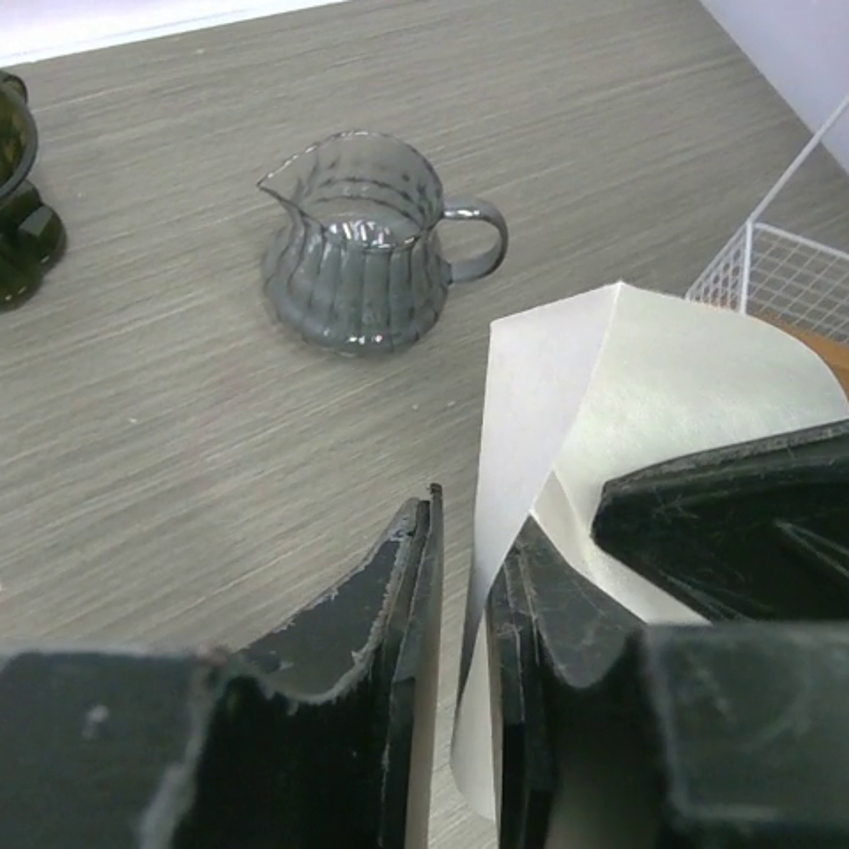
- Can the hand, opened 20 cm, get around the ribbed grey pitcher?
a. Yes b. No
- a
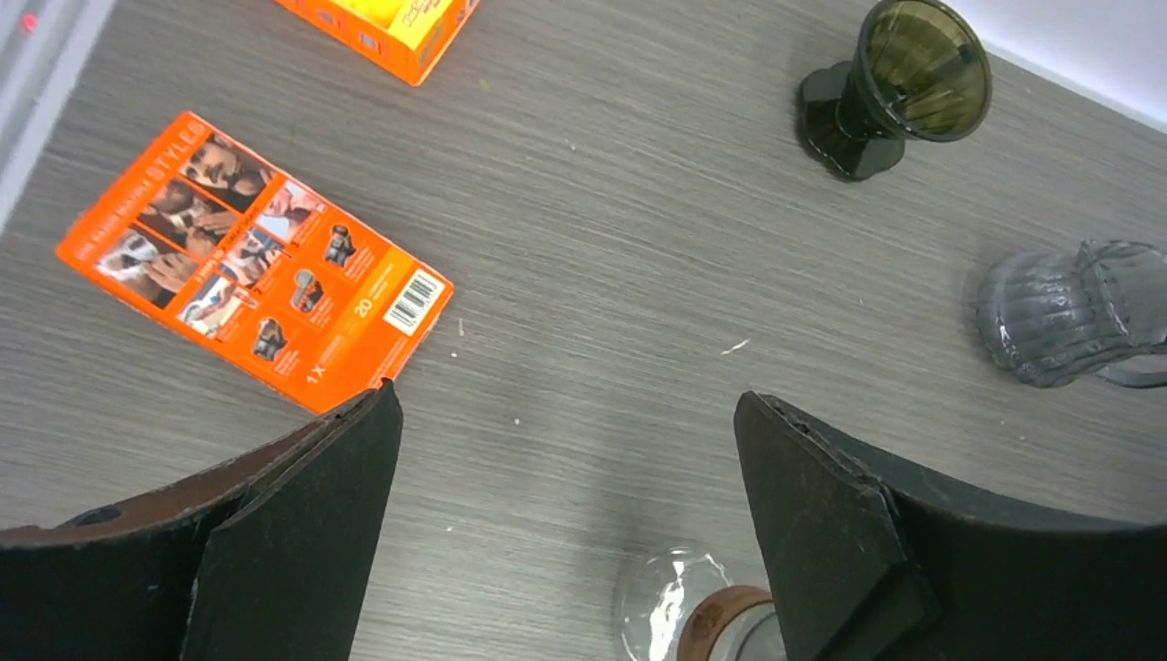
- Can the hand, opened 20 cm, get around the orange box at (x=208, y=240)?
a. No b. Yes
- b
